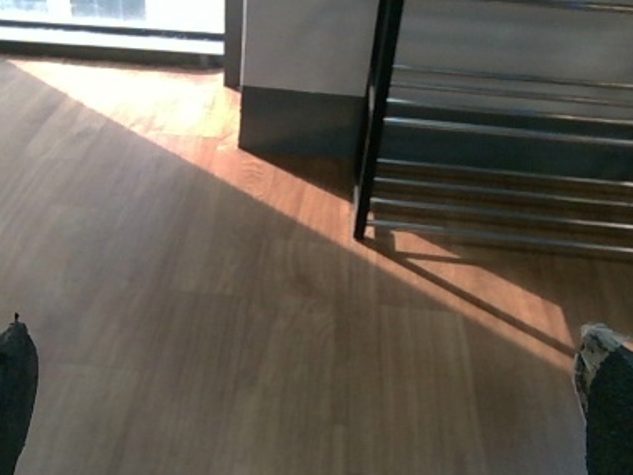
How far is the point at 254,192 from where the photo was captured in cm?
102.6

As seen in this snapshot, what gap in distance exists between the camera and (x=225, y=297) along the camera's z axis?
83.5 cm

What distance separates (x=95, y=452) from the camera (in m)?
0.65

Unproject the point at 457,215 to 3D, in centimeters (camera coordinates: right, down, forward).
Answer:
(20.7, -3.3, 101.7)

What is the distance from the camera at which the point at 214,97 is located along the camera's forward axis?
1.29 metres

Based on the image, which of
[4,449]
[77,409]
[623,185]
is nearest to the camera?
[4,449]

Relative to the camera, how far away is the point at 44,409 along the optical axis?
0.68 m

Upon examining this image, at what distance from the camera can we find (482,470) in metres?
0.68

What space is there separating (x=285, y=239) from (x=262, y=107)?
10.88 inches

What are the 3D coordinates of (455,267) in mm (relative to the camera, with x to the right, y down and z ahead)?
(184, 39, 917)

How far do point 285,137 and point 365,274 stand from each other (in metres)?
0.34

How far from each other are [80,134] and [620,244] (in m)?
0.88

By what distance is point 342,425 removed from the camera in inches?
27.70

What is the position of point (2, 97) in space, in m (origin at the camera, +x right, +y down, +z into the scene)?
(-0.618, -0.276, 1.239)

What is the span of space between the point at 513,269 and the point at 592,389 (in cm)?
85.7

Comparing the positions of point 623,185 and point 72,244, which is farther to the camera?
point 623,185

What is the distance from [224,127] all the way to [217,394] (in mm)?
604

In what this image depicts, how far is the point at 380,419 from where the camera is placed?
714 millimetres

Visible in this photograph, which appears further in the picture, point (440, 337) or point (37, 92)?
point (37, 92)

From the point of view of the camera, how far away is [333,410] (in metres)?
0.72

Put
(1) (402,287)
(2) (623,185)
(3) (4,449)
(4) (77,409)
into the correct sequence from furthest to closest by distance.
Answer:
(2) (623,185)
(1) (402,287)
(4) (77,409)
(3) (4,449)

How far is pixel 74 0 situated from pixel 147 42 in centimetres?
28.1

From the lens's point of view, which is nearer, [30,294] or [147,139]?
[30,294]
